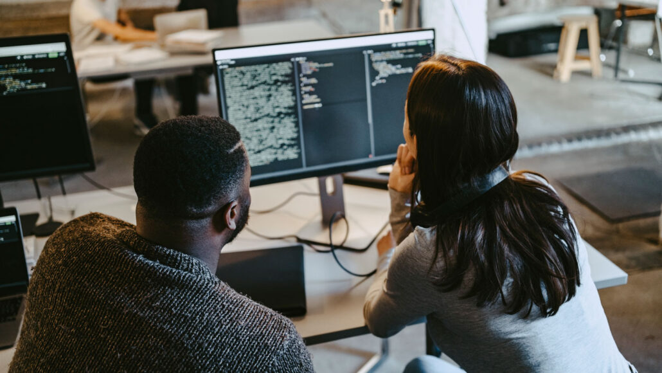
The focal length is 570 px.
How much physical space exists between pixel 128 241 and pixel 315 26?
3255mm

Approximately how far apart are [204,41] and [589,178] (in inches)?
94.6

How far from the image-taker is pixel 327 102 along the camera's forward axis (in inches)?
55.3

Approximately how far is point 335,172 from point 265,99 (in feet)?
0.84

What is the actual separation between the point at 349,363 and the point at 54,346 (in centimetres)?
148

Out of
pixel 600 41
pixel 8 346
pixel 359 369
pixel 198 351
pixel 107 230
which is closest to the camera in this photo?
pixel 198 351

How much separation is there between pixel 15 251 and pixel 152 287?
2.20 feet

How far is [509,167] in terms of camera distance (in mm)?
1043

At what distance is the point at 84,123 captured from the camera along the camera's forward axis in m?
1.46

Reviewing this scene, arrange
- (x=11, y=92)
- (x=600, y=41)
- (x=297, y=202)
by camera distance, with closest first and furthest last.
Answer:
(x=11, y=92) → (x=297, y=202) → (x=600, y=41)

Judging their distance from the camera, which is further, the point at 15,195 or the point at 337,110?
the point at 15,195

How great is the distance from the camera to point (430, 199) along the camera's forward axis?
100 cm

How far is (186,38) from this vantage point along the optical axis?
3.27 meters

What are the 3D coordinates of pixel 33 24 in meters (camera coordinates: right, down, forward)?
(-3.14, -1.71, 5.98)

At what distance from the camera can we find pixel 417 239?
97cm

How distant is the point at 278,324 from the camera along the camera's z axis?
0.77m

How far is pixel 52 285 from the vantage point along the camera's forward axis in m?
0.78

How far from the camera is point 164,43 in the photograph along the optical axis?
3389 mm

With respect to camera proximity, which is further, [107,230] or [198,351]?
[107,230]

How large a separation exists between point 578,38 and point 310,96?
4941mm

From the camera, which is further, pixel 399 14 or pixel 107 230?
pixel 399 14

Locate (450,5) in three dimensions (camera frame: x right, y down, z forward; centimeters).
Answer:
(53, -80, 250)

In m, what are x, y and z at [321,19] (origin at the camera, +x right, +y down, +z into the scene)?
(-0.12, -2.03, 6.90)
